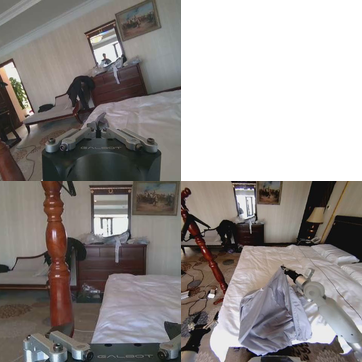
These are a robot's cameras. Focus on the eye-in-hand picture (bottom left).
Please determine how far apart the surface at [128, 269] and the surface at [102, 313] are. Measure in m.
2.46
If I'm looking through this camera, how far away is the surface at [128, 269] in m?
3.34
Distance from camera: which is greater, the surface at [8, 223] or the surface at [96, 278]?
surface at [8, 223]
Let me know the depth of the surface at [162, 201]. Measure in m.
3.57
